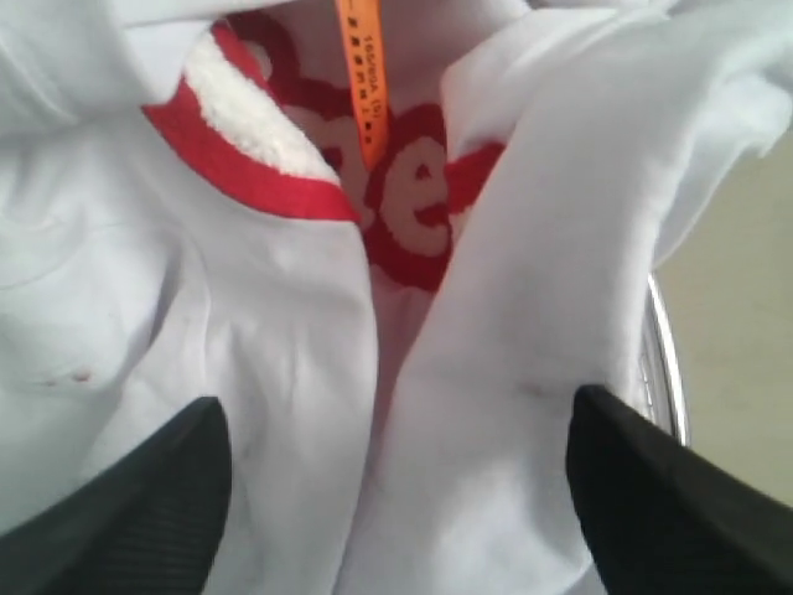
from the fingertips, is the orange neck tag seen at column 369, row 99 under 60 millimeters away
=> no
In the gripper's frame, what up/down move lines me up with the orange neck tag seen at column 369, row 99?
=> 59 millimeters up
